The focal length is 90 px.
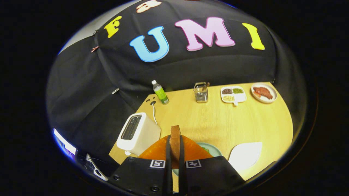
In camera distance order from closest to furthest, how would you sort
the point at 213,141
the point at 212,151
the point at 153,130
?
the point at 212,151, the point at 213,141, the point at 153,130

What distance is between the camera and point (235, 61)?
18.09 inches

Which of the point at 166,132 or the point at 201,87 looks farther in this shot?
the point at 201,87

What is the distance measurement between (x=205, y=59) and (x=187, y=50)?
14.4cm

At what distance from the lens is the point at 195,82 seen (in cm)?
67.5

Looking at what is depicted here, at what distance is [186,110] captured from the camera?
51.4 cm

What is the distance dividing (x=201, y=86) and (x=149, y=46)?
1.691 ft

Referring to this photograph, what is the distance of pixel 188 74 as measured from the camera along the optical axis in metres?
0.64

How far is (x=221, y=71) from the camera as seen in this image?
1.813ft

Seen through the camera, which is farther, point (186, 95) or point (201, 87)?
point (186, 95)

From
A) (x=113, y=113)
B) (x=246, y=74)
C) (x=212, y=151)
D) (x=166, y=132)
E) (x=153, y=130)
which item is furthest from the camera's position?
(x=113, y=113)

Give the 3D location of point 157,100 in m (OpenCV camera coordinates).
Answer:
(-0.163, -0.007, 0.719)

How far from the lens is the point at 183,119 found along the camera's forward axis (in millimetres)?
464

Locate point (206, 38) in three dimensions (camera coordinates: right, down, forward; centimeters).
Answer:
(18.9, -45.6, 40.7)

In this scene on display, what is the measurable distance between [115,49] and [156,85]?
0.67m

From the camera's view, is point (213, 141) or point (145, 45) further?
point (145, 45)

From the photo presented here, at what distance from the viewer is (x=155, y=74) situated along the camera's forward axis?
27.98 inches

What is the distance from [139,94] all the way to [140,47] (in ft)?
1.88

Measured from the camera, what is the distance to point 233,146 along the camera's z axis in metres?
0.25

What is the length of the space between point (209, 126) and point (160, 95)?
38.6 cm

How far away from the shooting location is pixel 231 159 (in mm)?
207

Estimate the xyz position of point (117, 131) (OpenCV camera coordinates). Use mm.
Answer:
(-668, 394, 793)

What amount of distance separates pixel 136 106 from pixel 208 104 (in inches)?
34.87
